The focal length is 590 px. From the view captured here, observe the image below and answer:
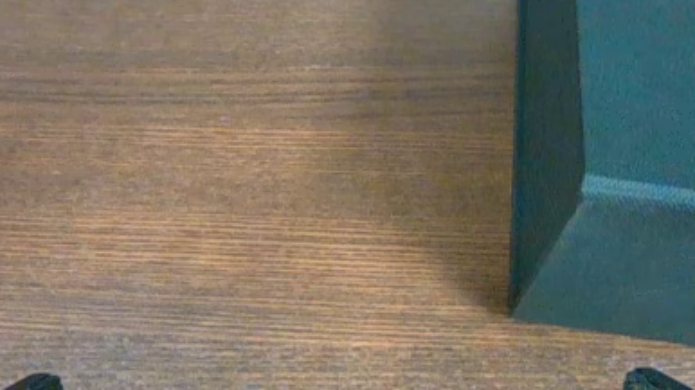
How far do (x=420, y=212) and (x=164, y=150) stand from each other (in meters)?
0.11

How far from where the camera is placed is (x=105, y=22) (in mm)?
294

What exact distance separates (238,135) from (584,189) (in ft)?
0.51

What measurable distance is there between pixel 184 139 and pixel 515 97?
0.485ft

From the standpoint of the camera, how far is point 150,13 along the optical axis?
11.71 inches

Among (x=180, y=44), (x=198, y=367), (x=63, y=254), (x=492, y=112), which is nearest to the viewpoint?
(x=198, y=367)

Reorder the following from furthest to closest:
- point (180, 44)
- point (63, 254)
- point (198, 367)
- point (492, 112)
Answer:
point (180, 44) → point (492, 112) → point (63, 254) → point (198, 367)

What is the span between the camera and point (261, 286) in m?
0.22

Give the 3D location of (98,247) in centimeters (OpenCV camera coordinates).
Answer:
(-9.6, 2.0, 22.5)

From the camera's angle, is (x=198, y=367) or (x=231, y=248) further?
(x=231, y=248)

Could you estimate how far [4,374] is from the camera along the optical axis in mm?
199

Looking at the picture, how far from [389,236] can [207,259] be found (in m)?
0.07

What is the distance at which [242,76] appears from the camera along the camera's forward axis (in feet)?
0.90

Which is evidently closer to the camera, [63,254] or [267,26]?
[63,254]

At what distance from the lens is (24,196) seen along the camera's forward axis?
238 millimetres

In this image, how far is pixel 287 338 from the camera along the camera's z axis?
0.21 metres

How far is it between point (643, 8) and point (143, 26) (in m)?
0.23

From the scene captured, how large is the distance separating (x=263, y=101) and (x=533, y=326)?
0.15 metres

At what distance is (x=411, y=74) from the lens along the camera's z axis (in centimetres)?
27.2

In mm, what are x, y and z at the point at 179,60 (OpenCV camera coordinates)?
(-80, -64, 279)

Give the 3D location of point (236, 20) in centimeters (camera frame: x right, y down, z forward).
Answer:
(-5.6, -8.8, 29.4)

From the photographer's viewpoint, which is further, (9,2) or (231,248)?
(9,2)

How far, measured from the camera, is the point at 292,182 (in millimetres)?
241
